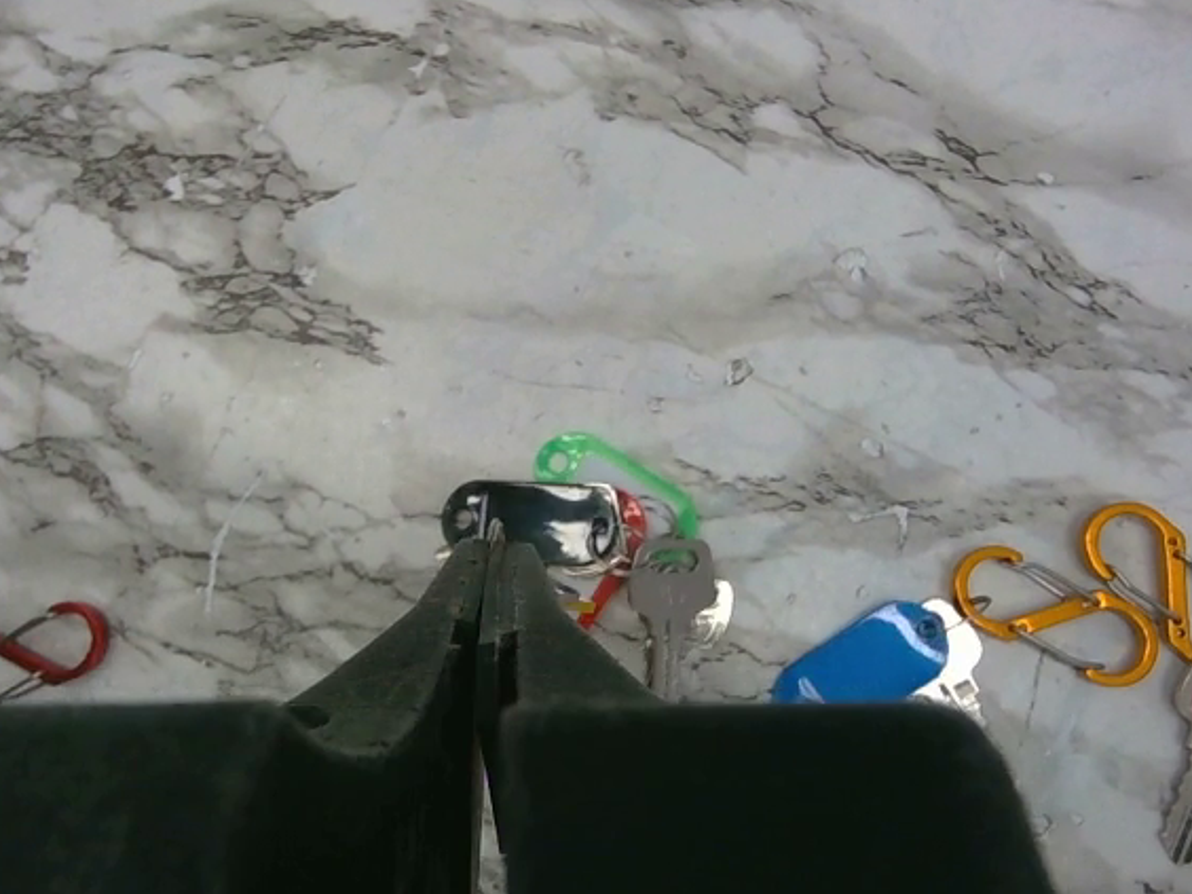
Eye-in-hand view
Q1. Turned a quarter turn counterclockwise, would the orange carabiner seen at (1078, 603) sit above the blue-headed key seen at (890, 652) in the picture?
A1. Yes

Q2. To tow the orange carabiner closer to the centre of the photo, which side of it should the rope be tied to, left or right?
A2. Left

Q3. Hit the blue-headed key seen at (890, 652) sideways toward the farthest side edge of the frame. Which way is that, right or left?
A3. Left

